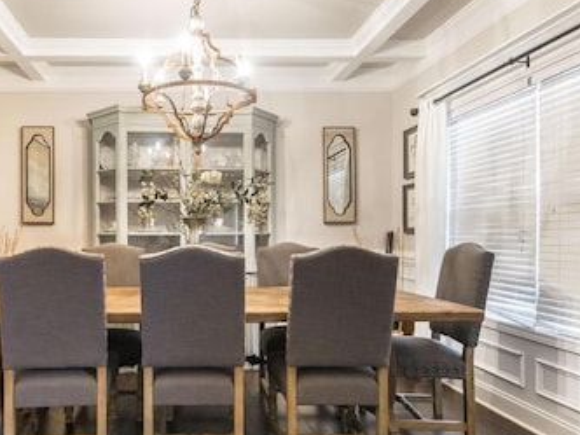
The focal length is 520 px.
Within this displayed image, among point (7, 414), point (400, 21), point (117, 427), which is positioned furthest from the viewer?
point (400, 21)

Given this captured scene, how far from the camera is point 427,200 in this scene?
4.05 metres

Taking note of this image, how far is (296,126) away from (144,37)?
5.32 feet

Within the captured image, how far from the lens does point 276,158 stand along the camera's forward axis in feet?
15.8

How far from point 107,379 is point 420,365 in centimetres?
153

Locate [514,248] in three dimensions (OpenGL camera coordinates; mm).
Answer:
(1297, -194, -3399)

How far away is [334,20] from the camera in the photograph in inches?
150

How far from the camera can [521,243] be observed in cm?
334

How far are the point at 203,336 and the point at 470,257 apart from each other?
4.90ft

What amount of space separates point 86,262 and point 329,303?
3.39ft

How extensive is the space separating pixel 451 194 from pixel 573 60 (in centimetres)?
131

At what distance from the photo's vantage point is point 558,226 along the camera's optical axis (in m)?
3.06

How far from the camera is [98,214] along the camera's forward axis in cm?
432

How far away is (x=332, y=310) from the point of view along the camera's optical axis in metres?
2.25

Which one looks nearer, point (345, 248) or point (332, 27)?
point (345, 248)

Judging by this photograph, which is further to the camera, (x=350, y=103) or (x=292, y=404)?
(x=350, y=103)

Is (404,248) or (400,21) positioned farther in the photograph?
(404,248)

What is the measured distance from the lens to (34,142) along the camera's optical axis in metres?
4.30

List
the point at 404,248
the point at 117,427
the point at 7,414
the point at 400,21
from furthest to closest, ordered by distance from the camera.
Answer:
the point at 404,248 > the point at 400,21 > the point at 117,427 > the point at 7,414

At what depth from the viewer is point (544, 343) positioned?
3.05 metres

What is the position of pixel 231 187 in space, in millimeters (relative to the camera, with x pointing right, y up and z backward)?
(-525, 255, -4477)

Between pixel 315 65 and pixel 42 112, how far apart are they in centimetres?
243

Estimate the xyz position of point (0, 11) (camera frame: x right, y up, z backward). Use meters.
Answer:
(-1.87, 1.35, -3.13)
